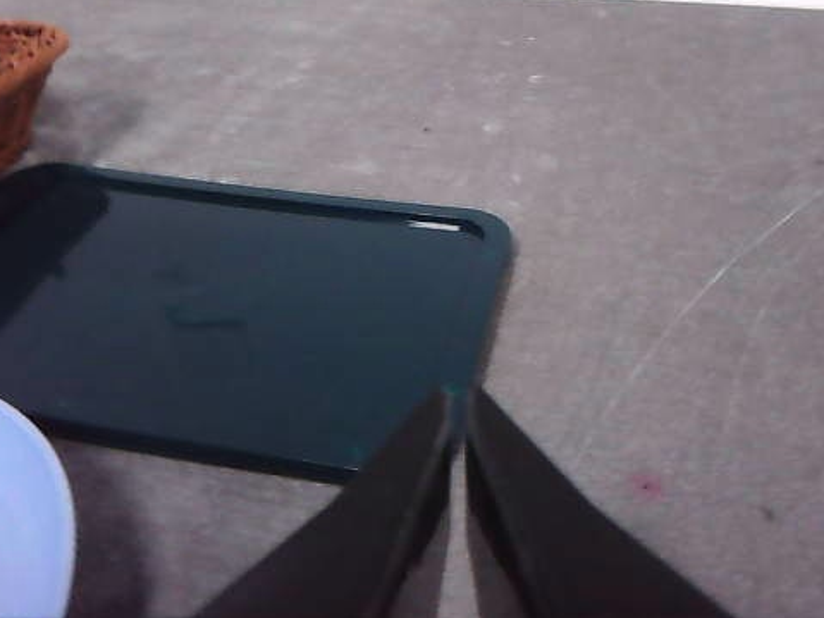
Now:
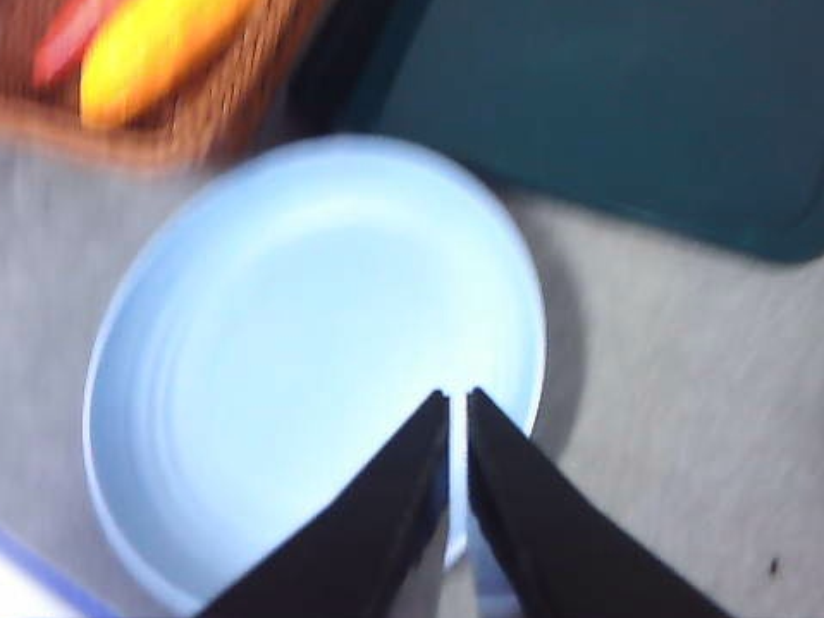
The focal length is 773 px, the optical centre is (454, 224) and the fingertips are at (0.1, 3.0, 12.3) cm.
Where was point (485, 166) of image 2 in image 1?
[47, 409]
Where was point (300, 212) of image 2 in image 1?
out of view
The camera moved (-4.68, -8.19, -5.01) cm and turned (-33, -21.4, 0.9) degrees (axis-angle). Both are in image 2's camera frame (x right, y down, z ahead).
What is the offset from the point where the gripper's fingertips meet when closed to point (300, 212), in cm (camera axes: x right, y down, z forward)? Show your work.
In image 1: out of view, so can't triangulate
Estimated depth ≈ 36.1 cm
Right of the camera = (x − centre x) × depth ÷ focal length = (300 − 454) × 36.1 ÷ 773 = -7.2 cm
Down from the camera = (y − centre y) × depth ÷ focal length = (212 − 224) × 36.1 ÷ 773 = -0.6 cm
Offset = (right, down, depth) − fingertips = (-7.2, -0.6, 36.1) − (0.1, 3.0, 12.3) = (-7.3, -3.6, 23.8) cm
Between the fingers? no
